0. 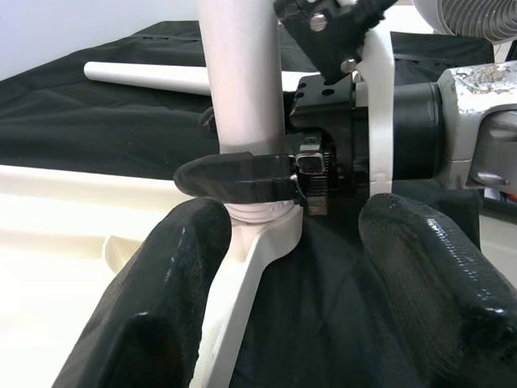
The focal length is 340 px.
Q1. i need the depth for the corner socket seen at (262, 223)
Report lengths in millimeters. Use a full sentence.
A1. The image puts the corner socket seen at (262, 223) at a depth of 166 millimetres.

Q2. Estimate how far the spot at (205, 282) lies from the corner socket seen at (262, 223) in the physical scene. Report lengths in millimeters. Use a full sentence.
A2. The distance of the corner socket seen at (262, 223) from the spot at (205, 282) is about 87 millimetres.

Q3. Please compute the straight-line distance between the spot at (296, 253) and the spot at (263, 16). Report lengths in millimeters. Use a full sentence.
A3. The straight-line distance between the spot at (296, 253) and the spot at (263, 16) is 120 millimetres.

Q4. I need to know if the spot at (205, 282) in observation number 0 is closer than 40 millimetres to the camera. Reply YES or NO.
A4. NO

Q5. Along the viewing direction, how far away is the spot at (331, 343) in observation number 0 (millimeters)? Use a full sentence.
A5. The spot at (331, 343) in observation number 0 lies at roughly 148 millimetres from the camera.

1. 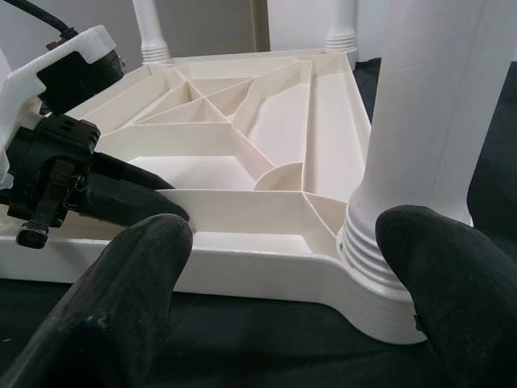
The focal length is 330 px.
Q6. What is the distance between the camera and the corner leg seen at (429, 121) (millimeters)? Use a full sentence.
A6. The range from the camera to the corner leg seen at (429, 121) is 100 millimetres.

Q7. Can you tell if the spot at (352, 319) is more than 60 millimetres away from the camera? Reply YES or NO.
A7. YES

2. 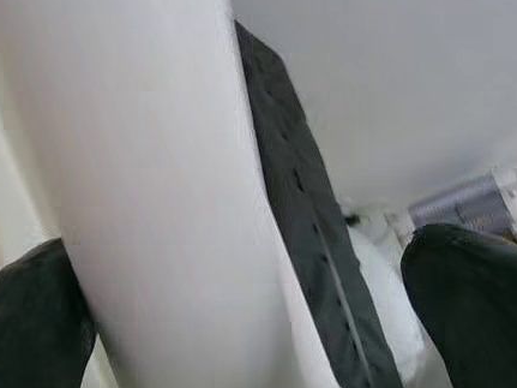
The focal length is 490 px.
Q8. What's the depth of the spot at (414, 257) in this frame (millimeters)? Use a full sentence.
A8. From the lens, the spot at (414, 257) is about 96 millimetres away.

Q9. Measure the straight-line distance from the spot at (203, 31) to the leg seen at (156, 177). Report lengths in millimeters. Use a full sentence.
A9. Taking depth into account, the spot at (203, 31) and the leg seen at (156, 177) are 22 millimetres apart.

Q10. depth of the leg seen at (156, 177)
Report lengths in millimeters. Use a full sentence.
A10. The depth of the leg seen at (156, 177) is 68 millimetres.

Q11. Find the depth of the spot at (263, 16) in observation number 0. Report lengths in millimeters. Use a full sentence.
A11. The spot at (263, 16) in observation number 0 has a depth from the camera of 132 millimetres.

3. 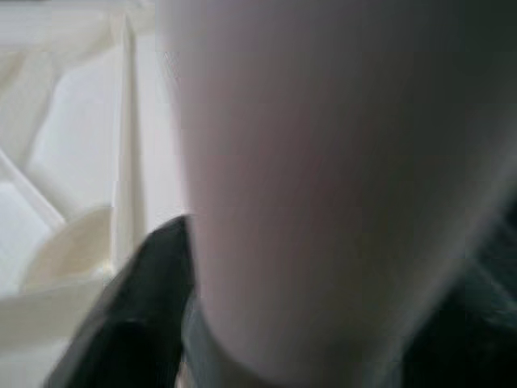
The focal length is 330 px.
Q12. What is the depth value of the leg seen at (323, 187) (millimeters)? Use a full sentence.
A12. The camera is separated from the leg seen at (323, 187) by 47 millimetres.

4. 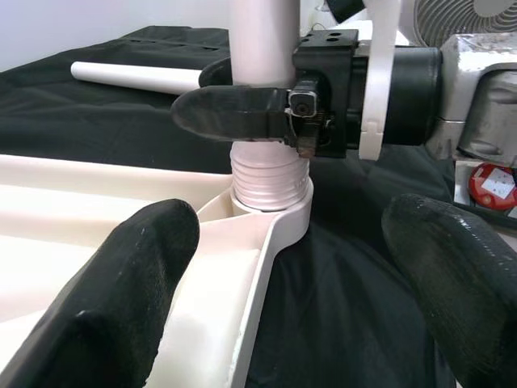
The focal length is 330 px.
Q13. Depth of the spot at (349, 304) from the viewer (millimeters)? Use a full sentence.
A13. Relative to the camera, the spot at (349, 304) sits at a depth of 166 millimetres.

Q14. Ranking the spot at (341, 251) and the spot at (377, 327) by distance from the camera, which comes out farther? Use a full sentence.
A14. Between the spot at (377, 327) and the spot at (341, 251), the one that lies farther from the camera is the spot at (341, 251).

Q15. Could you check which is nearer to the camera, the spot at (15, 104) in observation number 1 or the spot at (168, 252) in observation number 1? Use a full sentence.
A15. Weighing the spot at (15, 104) in observation number 1 against the spot at (168, 252) in observation number 1 for camera distance, the nearer is the spot at (168, 252) in observation number 1.

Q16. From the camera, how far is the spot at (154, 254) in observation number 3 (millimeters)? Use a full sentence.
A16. The camera's distance to the spot at (154, 254) in observation number 3 comes out to 70 millimetres.

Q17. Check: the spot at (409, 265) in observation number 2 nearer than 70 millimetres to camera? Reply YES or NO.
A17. NO

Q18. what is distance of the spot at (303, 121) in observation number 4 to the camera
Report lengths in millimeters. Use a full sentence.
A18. Measured from the camera, the spot at (303, 121) in observation number 4 is 144 millimetres away.

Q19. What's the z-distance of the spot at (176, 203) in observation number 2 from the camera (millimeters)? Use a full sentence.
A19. The camera is separated from the spot at (176, 203) in observation number 2 by 70 millimetres.

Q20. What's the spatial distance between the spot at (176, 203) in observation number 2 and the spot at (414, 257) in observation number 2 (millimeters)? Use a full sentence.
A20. The 3D distance between the spot at (176, 203) in observation number 2 and the spot at (414, 257) in observation number 2 comes to 51 millimetres.

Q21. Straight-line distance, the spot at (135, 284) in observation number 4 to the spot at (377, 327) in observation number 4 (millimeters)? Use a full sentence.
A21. The segment joining the spot at (135, 284) in observation number 4 and the spot at (377, 327) in observation number 4 has a length of 132 millimetres.

